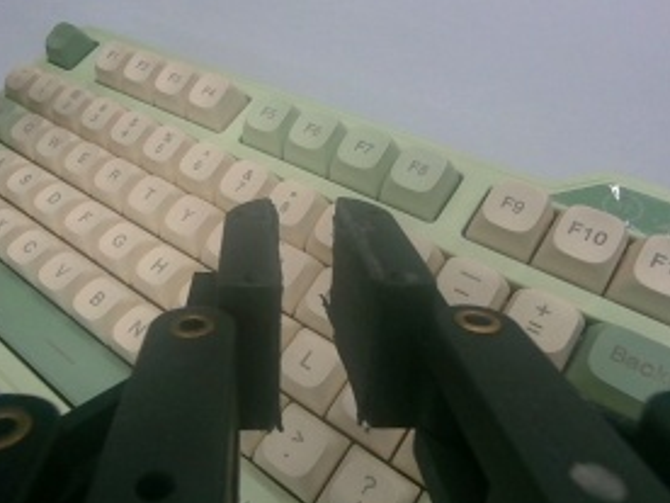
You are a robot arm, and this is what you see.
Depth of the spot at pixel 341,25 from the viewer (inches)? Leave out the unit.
10.5
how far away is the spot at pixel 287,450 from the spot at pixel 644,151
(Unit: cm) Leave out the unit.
16.6
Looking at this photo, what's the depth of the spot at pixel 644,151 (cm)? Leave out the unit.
20.2
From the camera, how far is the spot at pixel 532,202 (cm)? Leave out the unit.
14.5
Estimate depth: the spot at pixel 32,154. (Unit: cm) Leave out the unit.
19.3
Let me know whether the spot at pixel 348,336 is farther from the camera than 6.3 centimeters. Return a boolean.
True
